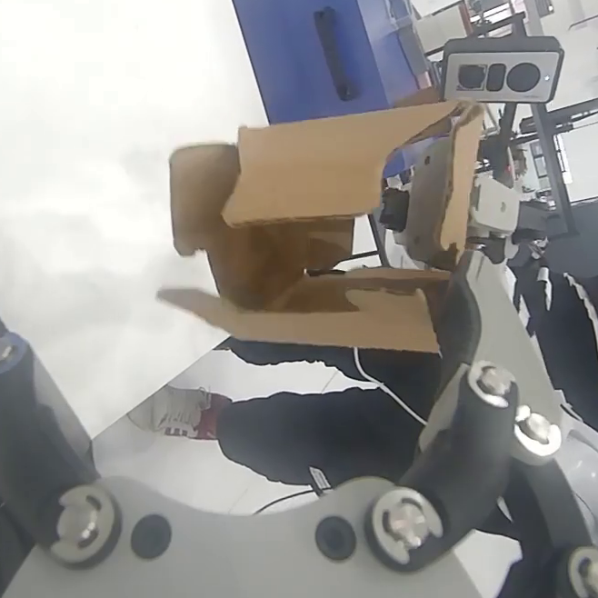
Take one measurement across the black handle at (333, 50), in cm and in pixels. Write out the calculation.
True size ≈ 14.1 cm
Endpoints: (322, 9), (347, 100)
Size in the image = √((347 - 322)² + (100 - 9)²) = 94 px
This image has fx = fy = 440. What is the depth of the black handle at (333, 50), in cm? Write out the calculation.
Depth = focal length · true size / size in the image = 440 · 14.1 / 94 = 66.0 cm
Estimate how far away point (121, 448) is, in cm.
109.4
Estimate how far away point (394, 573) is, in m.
0.05
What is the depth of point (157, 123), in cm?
44.3
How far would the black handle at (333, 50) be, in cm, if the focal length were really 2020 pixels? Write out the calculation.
Depth = focal length · true size / size in the image = 2020 · 14.1 / 94 = 303.0 cm
